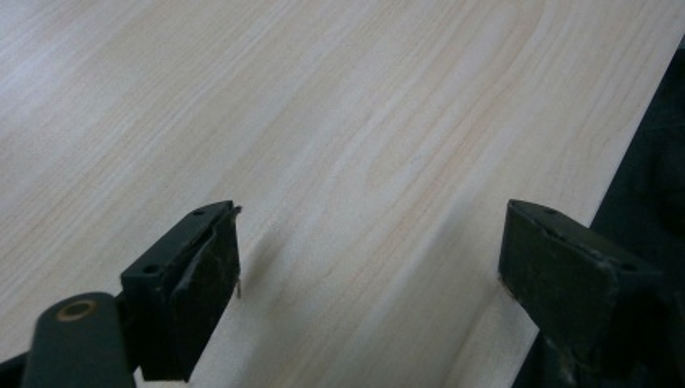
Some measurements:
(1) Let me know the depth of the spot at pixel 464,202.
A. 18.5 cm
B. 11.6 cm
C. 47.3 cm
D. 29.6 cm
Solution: B
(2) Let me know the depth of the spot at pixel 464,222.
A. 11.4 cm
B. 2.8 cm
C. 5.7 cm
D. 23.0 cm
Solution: A
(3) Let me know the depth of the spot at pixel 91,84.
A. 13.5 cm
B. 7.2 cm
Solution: A
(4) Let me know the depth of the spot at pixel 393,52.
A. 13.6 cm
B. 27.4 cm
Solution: A
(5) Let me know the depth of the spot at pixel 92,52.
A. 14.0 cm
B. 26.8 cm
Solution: A
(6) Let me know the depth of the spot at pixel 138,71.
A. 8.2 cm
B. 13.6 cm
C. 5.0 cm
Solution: B
